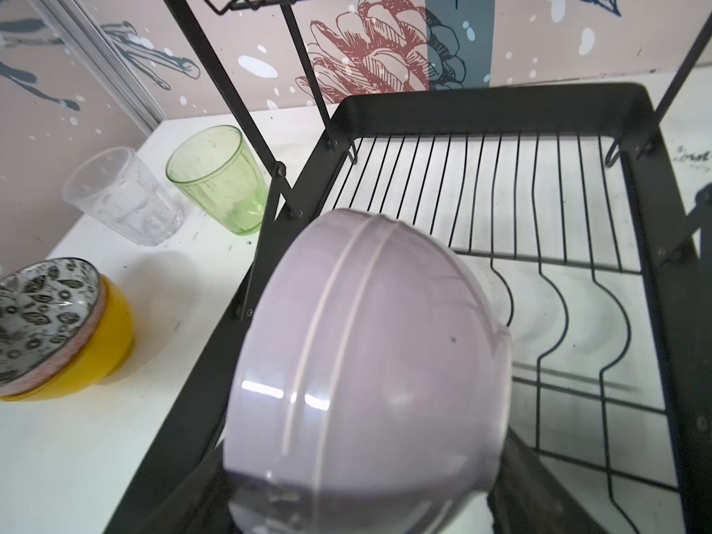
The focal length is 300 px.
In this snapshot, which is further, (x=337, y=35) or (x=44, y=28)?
(x=44, y=28)

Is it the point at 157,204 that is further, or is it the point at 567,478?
the point at 157,204

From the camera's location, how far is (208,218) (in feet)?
1.325

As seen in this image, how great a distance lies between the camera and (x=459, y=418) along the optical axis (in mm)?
72

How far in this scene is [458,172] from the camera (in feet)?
1.011

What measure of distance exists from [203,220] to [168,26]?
1.079 feet

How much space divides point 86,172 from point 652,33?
689 millimetres

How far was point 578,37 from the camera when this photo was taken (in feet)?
1.185

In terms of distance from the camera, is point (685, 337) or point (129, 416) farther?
point (129, 416)

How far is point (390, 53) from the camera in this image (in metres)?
0.433

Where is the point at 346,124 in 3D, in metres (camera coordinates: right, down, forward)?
(-0.010, -0.153, 0.344)

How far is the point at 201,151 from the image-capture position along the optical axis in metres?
0.341

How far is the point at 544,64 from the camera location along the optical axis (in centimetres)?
39.1

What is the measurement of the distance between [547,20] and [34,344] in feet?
2.128

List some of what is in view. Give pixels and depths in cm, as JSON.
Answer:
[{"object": "patterned bowl", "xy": [15, 319], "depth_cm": 29.5}, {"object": "yellow bowl", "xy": [102, 341], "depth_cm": 27.0}]

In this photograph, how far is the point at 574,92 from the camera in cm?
25.4

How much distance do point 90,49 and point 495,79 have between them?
659 mm

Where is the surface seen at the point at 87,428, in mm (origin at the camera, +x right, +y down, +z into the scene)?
(-244, 138, 288)
